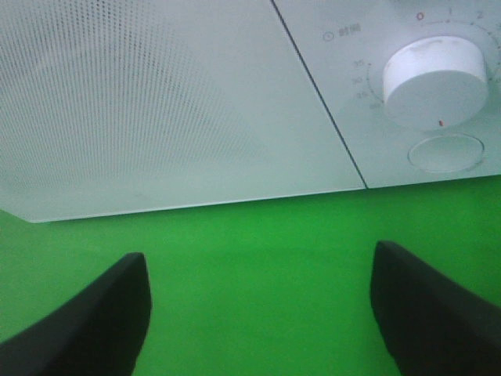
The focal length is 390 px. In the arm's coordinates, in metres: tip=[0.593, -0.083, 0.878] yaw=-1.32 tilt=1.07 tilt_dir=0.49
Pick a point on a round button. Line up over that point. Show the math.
Round button: at (446, 153)
Going straight down, the gripper lands at: (343, 365)
Gap right in the image ≈ 0.079 m
Gap up in the image ≈ 0.082 m
Image right, in the arm's axes = (cos(yaw), sin(yaw)) = (cos(-1.32), sin(-1.32)) = (0.248, -0.969)
Image up, in the arm's axes = (-sin(yaw), cos(yaw)) = (0.969, 0.248)
Move = gap right × image right + gap up × image up = 0.079 × (0.248, -0.969) + 0.082 × (0.969, 0.248) = (0.099, -0.056) m
New position = tip + move = (0.593, -0.083) + (0.099, -0.056) = (0.692, -0.139) m
Length of the move = √(0.099² + (-0.056)²) = 0.114 m
Lined up to begin with (within 0.02 m)? 0.114 ≥ 0.02, so no
